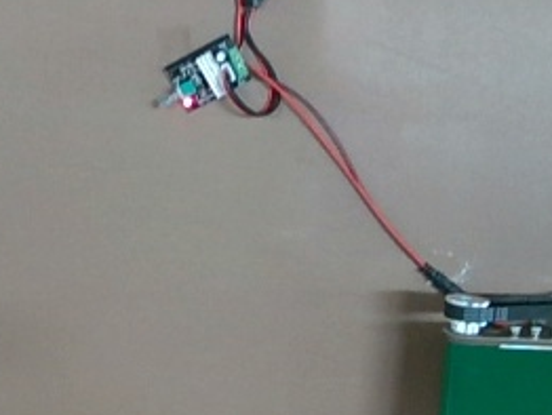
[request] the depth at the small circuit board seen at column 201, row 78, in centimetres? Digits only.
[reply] 55.2
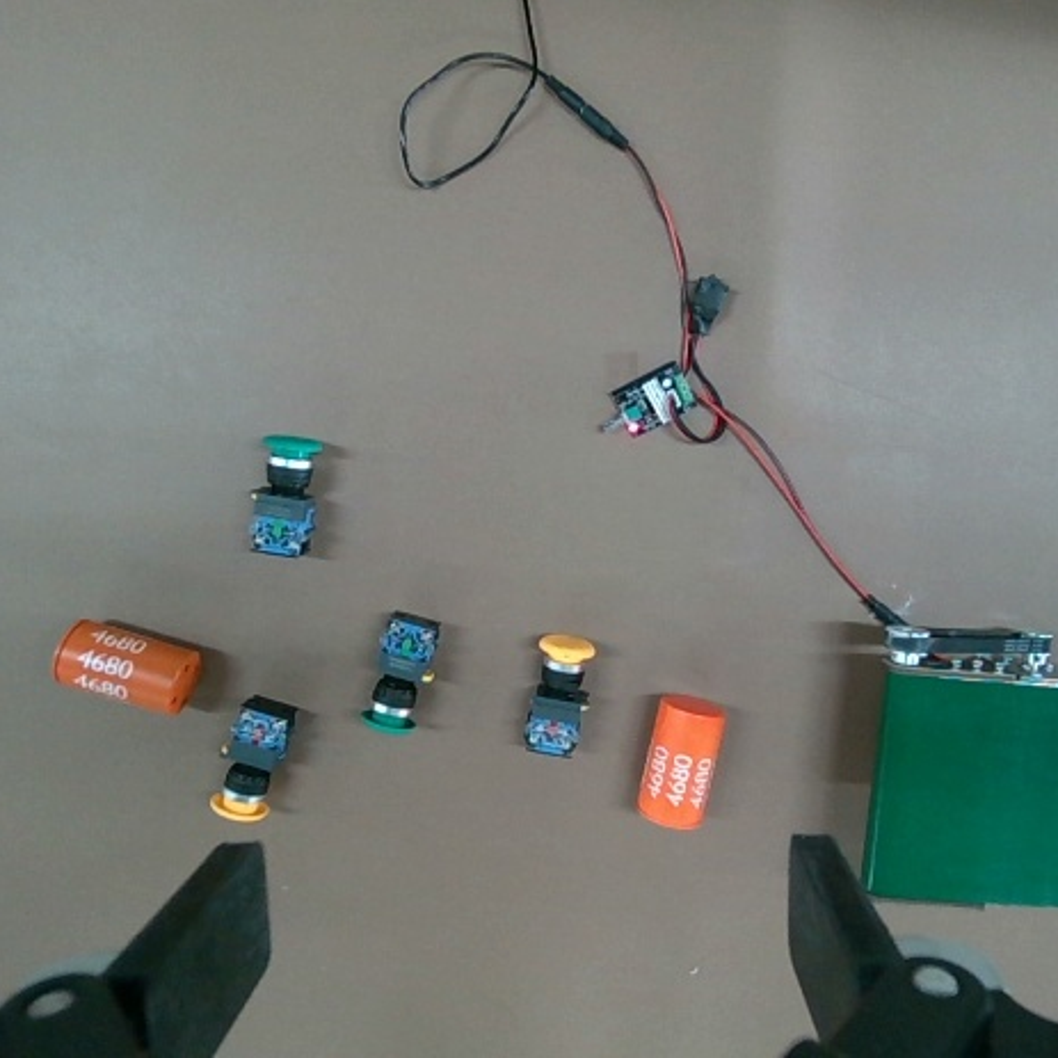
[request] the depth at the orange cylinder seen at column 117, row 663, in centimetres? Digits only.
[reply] 58.3
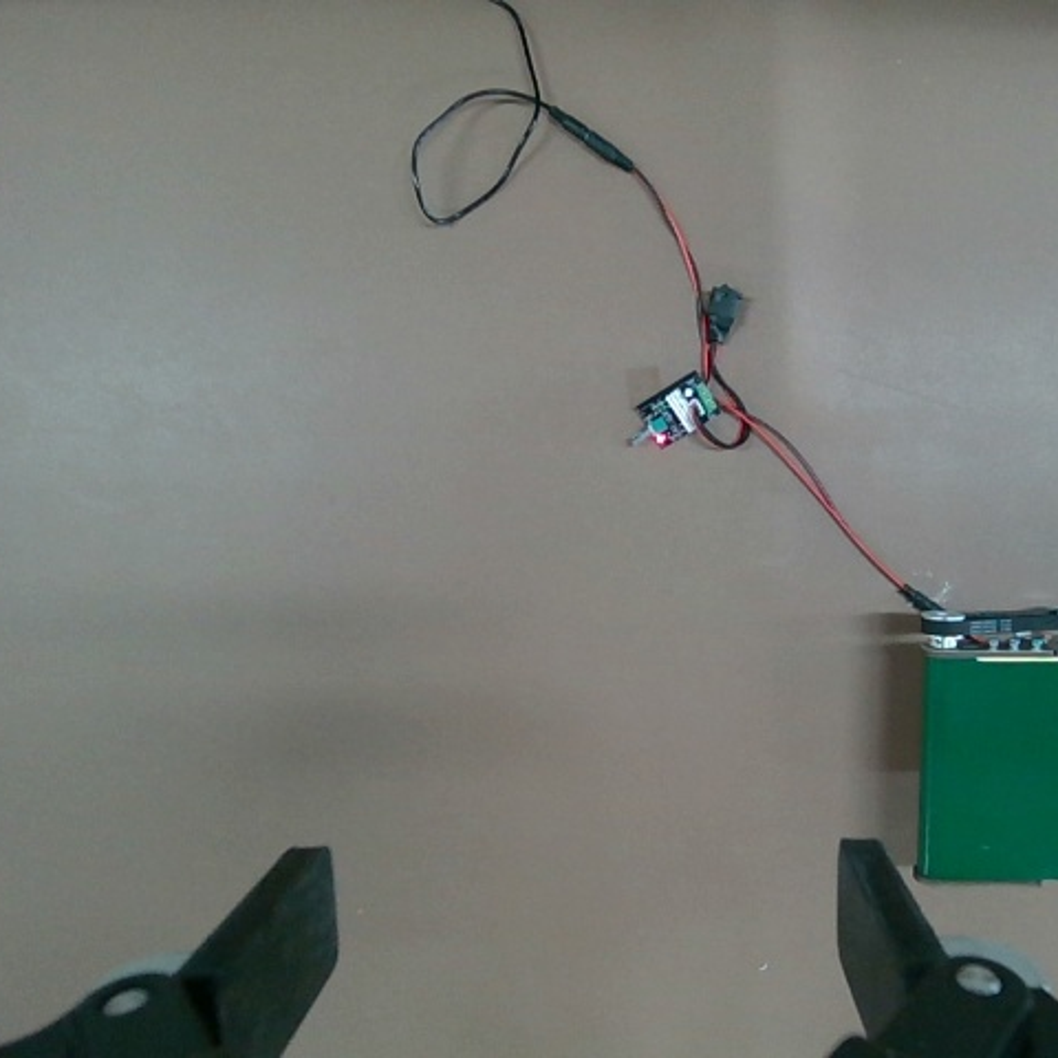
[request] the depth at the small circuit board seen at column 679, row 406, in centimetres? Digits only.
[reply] 59.6
